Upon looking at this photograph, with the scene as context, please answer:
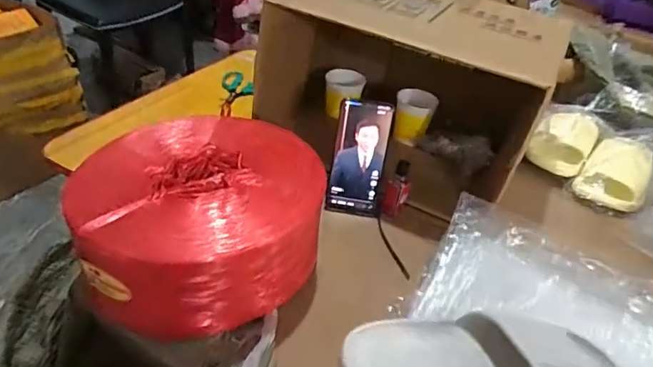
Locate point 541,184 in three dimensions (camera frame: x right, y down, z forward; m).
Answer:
(0.359, 0.002, 0.851)

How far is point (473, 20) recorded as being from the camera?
757mm

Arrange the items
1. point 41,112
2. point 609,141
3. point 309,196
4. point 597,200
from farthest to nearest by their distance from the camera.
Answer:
point 41,112 > point 609,141 > point 597,200 > point 309,196

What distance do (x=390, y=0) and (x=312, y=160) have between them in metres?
0.318

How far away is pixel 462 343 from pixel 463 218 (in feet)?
0.680

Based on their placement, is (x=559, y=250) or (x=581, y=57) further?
(x=581, y=57)

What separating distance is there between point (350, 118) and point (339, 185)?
3.86 inches

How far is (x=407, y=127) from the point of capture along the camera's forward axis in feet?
2.879

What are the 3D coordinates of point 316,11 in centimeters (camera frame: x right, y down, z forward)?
(-1.4, -23.5, 67.6)

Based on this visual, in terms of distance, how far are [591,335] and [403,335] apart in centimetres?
23.5

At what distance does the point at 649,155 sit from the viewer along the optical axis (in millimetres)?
930

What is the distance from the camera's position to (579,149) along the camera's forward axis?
2.953ft

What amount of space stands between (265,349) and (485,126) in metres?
0.592

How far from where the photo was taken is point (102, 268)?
48.9 centimetres

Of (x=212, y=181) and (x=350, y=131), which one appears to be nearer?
(x=212, y=181)

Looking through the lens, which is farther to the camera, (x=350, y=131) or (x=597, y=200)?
(x=597, y=200)

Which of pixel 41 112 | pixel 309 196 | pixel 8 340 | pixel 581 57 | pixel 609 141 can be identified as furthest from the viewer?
pixel 41 112

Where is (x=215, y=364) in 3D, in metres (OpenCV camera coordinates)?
(-0.118, 0.190, 0.521)

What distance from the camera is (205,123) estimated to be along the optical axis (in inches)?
24.79

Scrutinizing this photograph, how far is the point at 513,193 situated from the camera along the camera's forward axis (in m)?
0.818

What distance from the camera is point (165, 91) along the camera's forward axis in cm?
97.5

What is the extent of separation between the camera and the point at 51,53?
1.526 metres

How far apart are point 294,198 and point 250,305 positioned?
0.431 ft
